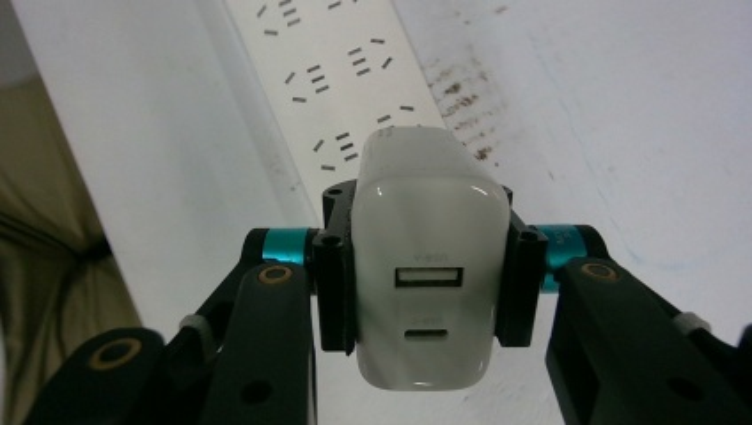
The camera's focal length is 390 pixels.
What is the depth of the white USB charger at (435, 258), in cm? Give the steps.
Actual span ≈ 3.1 cm
Endpoints: (355, 258), (502, 258)
Span in the image = 502 - 355 = 147 px
Distance from the camera = focal length * actual span / span in the image = 390 * 3.1 / 147 = 8.2 cm
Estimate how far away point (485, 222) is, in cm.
7.9
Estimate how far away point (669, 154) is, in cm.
24.5
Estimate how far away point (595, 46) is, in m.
0.247
